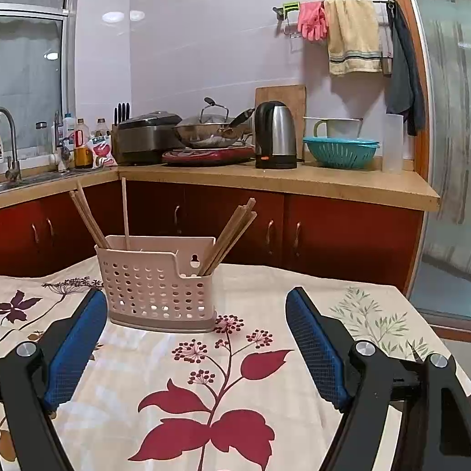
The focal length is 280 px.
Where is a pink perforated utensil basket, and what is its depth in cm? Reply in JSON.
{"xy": [152, 288], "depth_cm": 41.7}
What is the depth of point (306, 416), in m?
0.252
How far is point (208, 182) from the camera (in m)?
0.861
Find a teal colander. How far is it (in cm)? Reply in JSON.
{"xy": [337, 152], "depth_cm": 86.5}
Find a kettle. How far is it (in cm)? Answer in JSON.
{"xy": [273, 120], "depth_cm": 84.6}
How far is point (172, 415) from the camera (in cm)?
27.4
